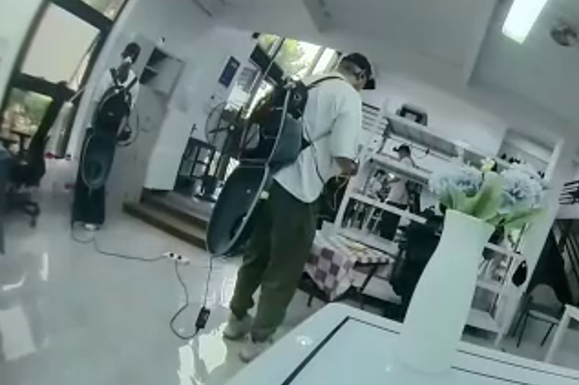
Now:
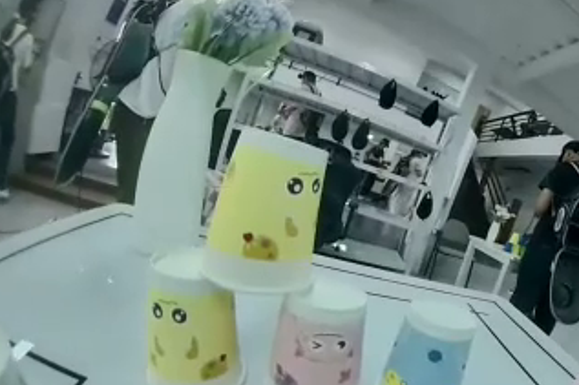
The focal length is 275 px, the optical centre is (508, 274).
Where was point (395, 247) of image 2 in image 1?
[487, 309]
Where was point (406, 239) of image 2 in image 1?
[497, 302]
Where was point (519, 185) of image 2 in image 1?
out of view
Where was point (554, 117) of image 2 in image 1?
out of view
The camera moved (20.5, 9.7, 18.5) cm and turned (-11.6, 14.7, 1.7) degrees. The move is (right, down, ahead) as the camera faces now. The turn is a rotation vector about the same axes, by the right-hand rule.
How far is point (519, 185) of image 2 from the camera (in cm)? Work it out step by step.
In image 1: out of view, so can't triangulate
Depth by eye ≈ 601.0 cm
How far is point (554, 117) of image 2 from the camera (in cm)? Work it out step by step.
In image 1: out of view, so can't triangulate
Depth by eye ≈ 366.4 cm
